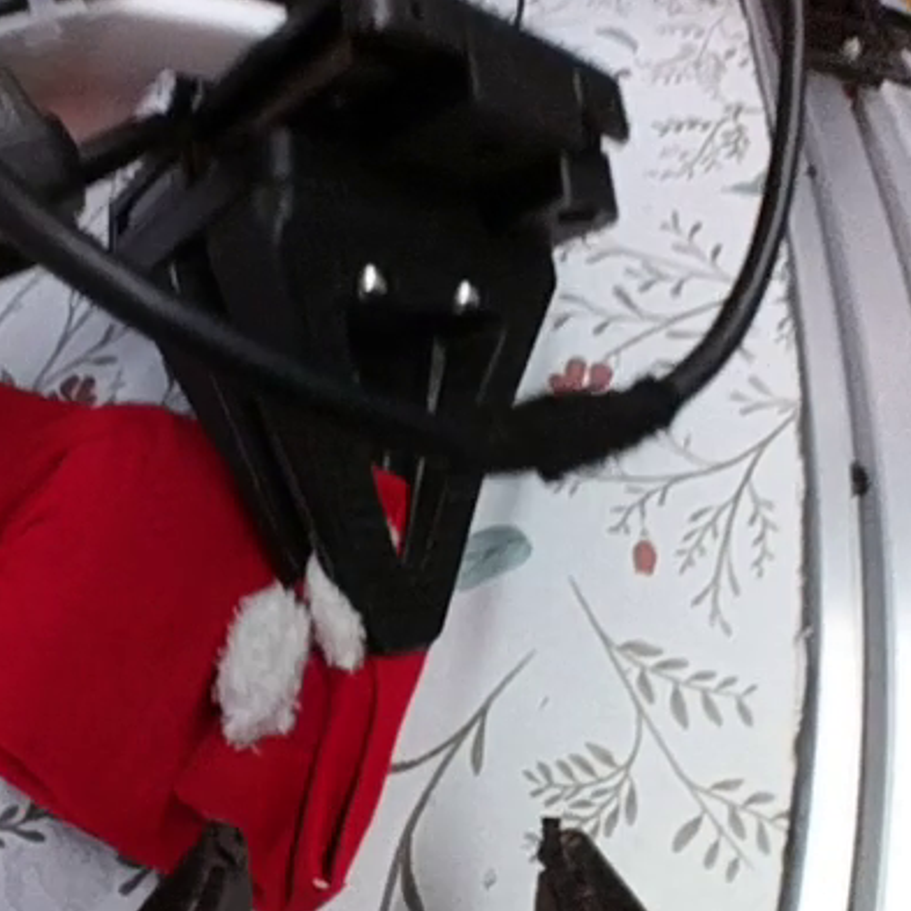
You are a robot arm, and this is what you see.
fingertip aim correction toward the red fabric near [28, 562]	left 74mm; up 5mm
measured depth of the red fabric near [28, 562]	149mm
